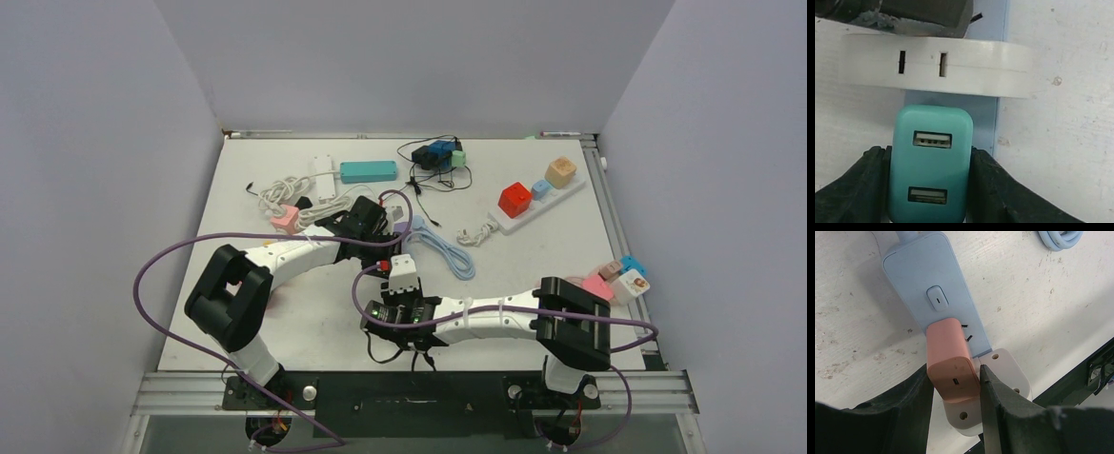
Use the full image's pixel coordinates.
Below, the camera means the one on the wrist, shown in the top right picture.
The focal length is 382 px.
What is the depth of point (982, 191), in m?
0.11
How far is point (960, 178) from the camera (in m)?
0.13
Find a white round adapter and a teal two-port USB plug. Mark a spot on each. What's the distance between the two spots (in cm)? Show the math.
White round adapter: pixel (935, 66), depth ≈ 12.6 cm
Teal two-port USB plug: pixel (932, 131), depth ≈ 12.5 cm
Gap in the image plane ≈ 2.2 cm
Depth gap = 12.6 − 12.5 = 0.1 cm
Straight-line distance = √(gap in the image plane² + depth gap²) = √(2.2² + 0.1²) = 2.2 cm
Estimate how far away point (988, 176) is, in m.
0.11
